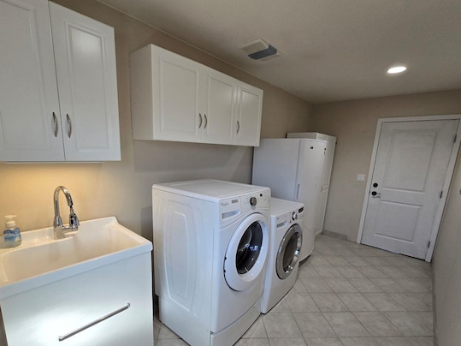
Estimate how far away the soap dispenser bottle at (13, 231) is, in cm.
127.0
